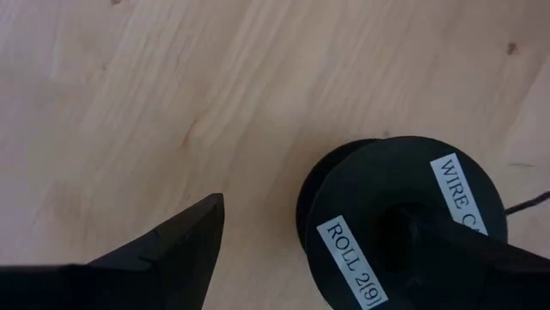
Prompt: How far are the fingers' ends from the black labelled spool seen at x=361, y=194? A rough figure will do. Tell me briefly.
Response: Distance is 0.03 m.

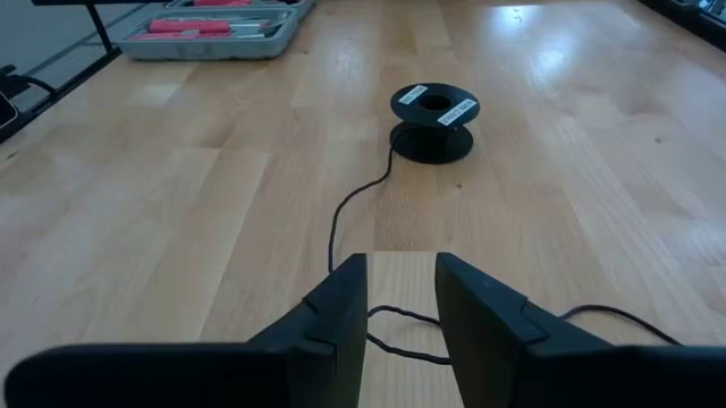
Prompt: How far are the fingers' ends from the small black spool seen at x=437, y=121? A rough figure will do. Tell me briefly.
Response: Distance is 0.18 m.

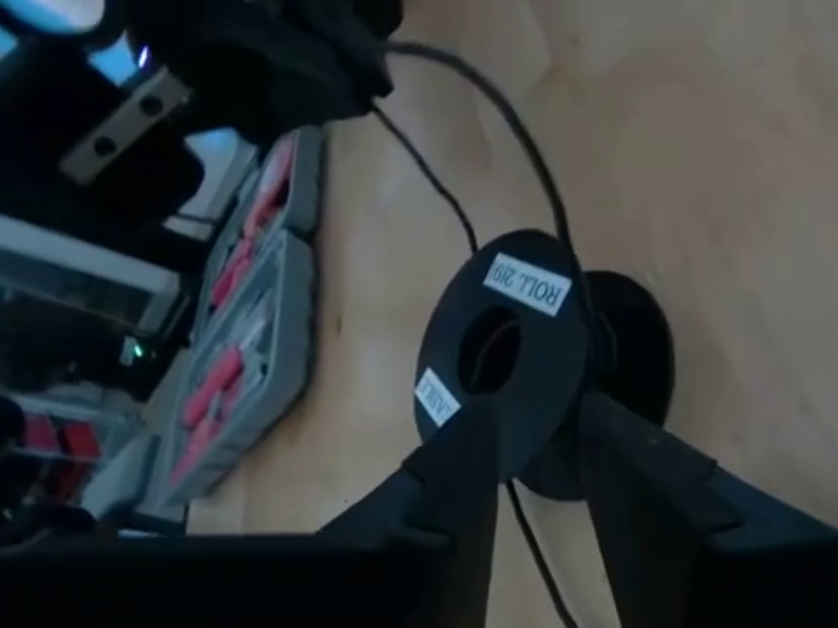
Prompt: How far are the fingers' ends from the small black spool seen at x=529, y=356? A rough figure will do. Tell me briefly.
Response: Distance is 0.03 m.

